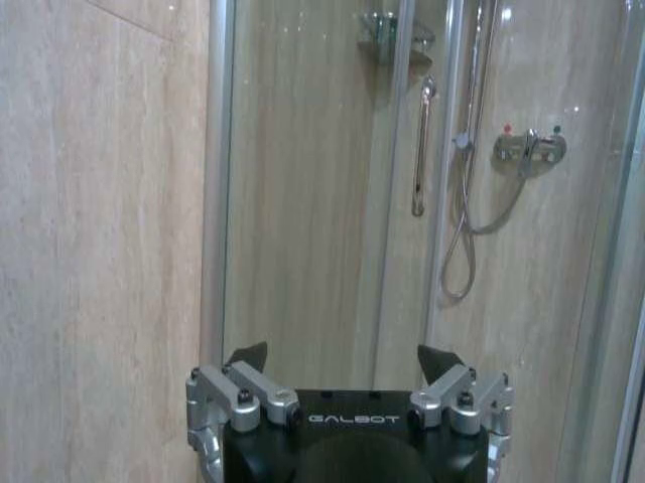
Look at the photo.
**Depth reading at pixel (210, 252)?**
Roughly 20.0 in

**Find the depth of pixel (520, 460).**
Roughly 33.4 in

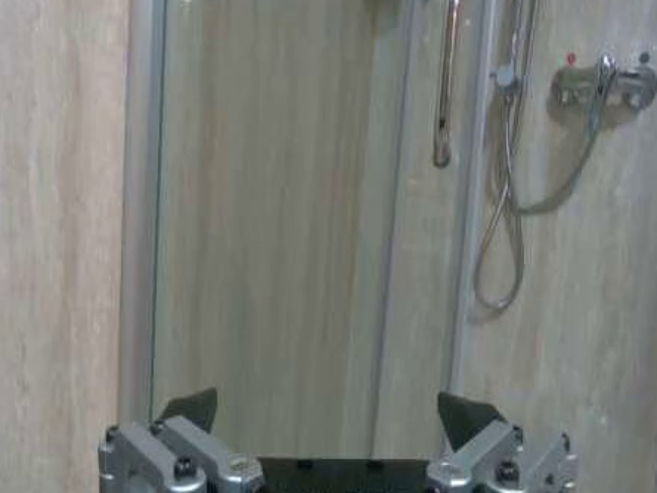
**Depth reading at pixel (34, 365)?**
Roughly 17.1 in

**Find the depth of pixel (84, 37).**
Roughly 17.5 in

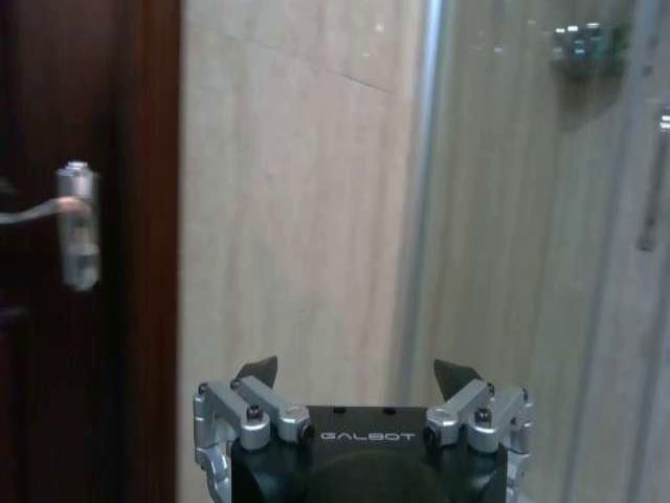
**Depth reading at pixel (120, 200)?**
Roughly 18.8 in

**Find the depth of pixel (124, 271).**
Roughly 19.2 in

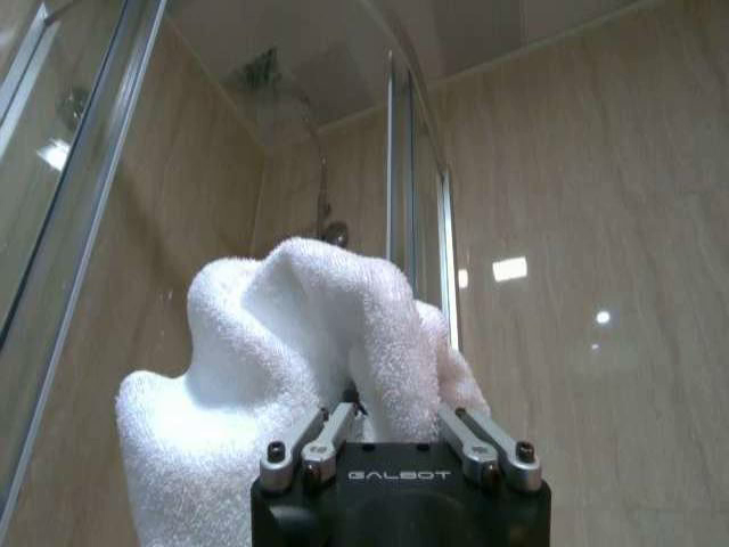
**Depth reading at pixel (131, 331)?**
Roughly 32.7 in

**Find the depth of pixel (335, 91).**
Roughly 44.1 in

